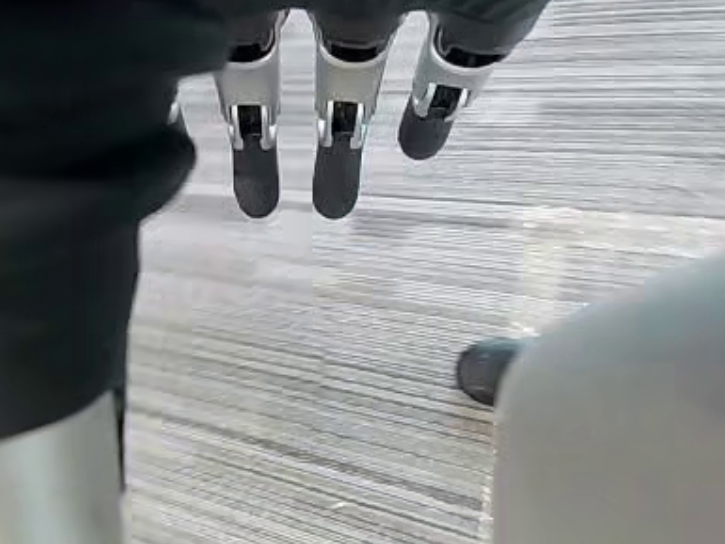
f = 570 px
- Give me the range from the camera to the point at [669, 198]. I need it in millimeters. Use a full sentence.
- Measured from the camera, the point at [669, 198] is 529 mm away.
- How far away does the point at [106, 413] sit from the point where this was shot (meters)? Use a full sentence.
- The point at [106, 413] lies at roughly 0.057 m from the camera.
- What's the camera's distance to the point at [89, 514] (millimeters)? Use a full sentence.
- The distance between the lens and the point at [89, 514] is 59 mm.
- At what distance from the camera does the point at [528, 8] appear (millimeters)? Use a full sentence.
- From where the picture was taken, the point at [528, 8] is about 86 mm away.
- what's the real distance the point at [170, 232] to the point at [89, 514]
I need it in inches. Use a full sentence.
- From the point at [170, 232] to the point at [89, 514] it is 25.8 in.
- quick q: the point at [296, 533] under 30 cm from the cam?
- No
